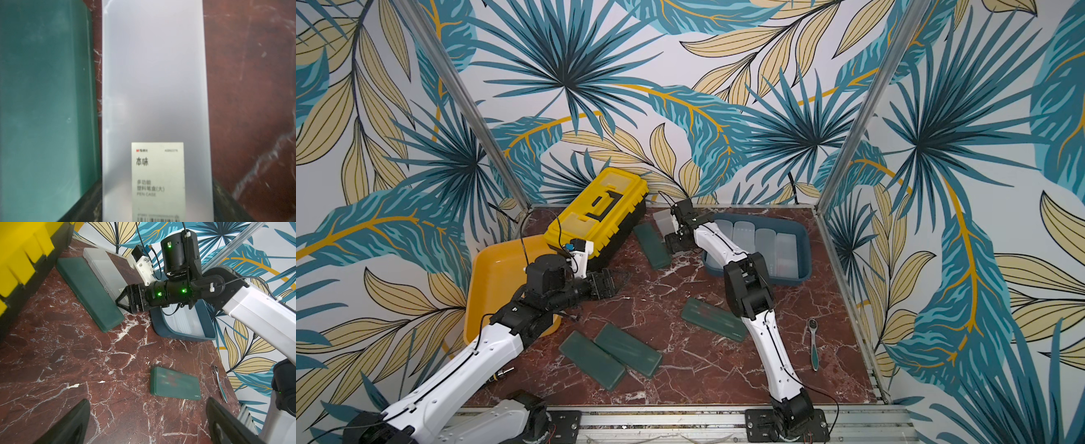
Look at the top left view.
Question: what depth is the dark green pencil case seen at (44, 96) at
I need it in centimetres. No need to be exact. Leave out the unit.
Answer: 10

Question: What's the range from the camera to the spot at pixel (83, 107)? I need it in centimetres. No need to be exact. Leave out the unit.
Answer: 10

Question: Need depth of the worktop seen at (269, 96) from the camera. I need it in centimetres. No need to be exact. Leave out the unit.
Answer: 9

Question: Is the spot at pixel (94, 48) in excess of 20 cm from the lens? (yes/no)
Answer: No.

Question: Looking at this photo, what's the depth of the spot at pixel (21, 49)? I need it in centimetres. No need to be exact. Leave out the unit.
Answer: 10

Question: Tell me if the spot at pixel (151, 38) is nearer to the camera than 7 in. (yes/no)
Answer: Yes.

